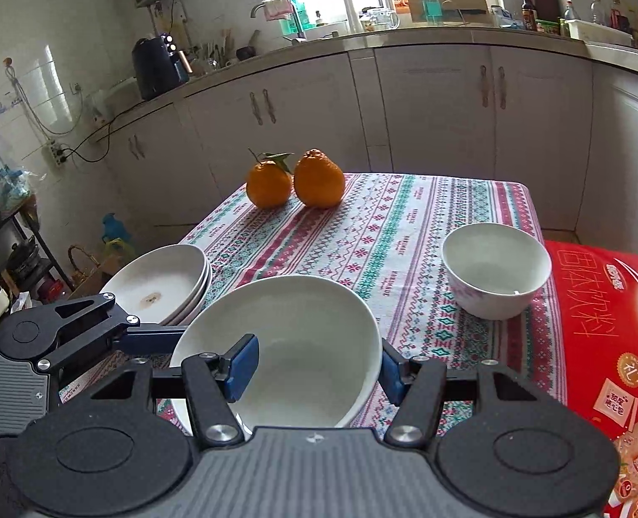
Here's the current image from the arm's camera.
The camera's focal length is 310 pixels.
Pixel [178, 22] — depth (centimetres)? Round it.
132 centimetres

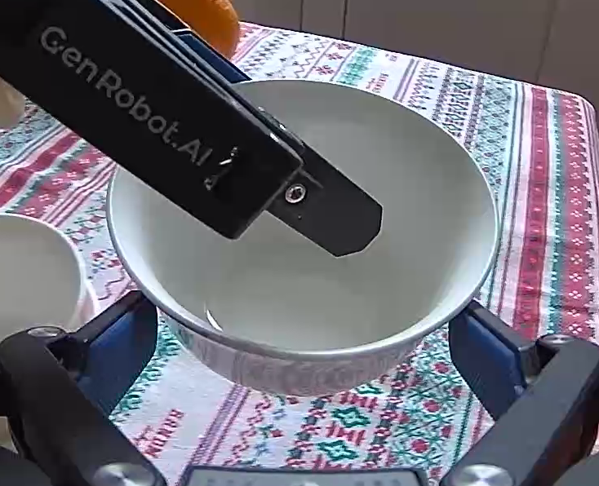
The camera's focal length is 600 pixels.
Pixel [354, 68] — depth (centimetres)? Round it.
50 centimetres

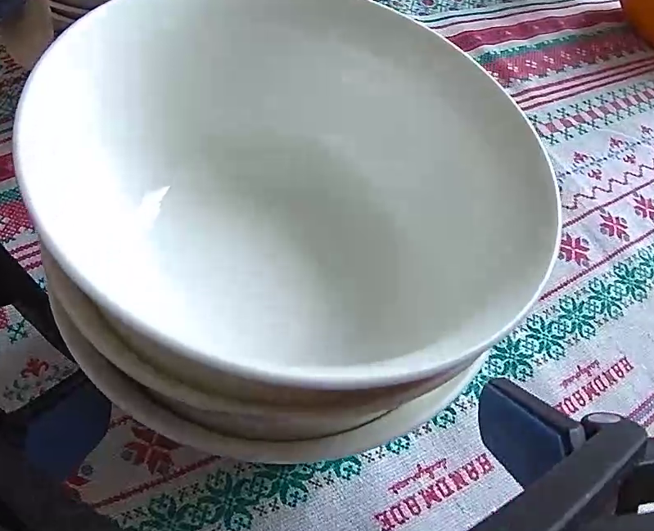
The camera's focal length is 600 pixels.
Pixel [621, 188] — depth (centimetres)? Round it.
25 centimetres

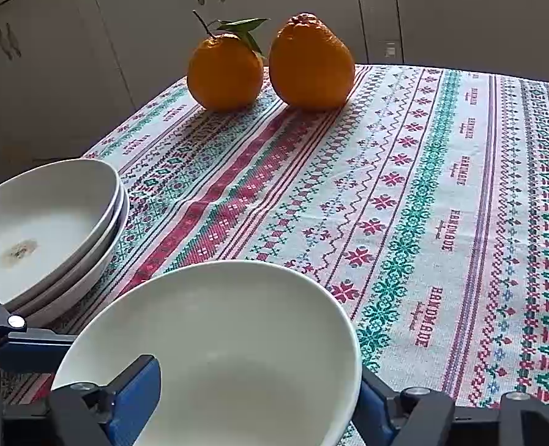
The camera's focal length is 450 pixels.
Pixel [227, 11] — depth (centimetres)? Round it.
107 centimetres

